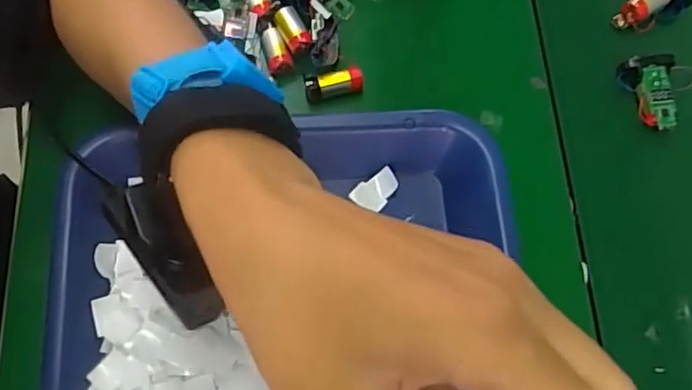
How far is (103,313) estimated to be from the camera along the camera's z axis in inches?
12.23

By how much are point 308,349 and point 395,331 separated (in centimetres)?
2.5

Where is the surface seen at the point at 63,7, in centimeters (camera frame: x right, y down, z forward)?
(-13.7, -9.1, 27.4)

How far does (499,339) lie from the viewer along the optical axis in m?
0.144

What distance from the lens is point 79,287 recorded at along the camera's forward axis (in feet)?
1.020

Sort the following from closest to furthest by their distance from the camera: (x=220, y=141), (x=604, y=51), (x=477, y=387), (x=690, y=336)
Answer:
(x=477, y=387) < (x=220, y=141) < (x=690, y=336) < (x=604, y=51)

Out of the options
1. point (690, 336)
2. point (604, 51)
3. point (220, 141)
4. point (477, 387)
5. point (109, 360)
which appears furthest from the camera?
point (604, 51)

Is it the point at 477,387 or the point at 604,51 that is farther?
the point at 604,51

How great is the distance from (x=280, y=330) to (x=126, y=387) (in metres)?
0.182

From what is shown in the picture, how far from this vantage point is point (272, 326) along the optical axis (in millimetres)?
165

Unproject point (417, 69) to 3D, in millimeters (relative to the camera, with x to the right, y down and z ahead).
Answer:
(61, -109, 507)

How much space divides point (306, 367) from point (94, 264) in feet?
0.665

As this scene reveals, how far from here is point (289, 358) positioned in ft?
0.531

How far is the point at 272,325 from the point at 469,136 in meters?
0.219

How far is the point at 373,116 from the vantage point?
34.4 centimetres

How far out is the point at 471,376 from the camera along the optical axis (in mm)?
147

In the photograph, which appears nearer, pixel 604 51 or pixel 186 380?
pixel 186 380

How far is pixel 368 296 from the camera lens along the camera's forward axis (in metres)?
0.157

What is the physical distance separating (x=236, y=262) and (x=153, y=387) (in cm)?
16.8

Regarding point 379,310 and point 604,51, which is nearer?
point 379,310

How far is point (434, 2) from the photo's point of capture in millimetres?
475

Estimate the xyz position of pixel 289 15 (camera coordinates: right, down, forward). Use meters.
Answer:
(-0.037, -0.115, 0.371)

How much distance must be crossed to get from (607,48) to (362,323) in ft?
1.170
